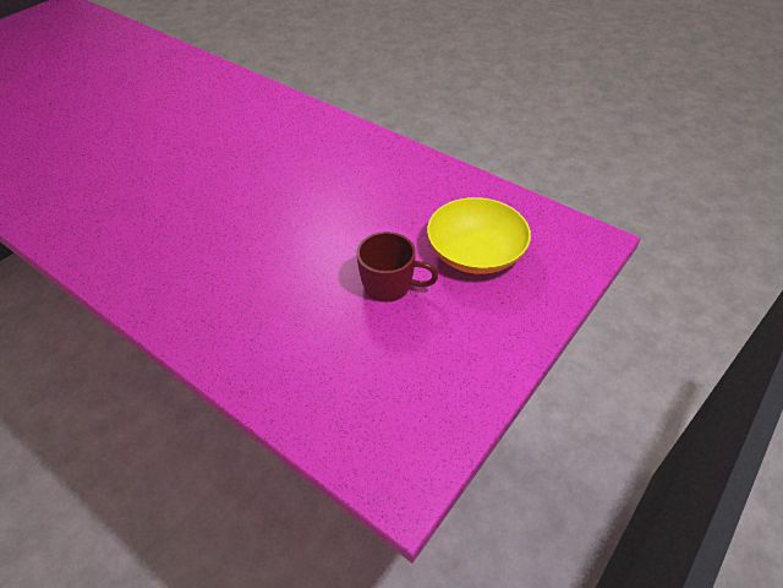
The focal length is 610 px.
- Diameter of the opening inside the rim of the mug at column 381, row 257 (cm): 8
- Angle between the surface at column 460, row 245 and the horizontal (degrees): 1
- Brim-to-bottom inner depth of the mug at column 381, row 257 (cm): 8
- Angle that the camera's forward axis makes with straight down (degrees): 42
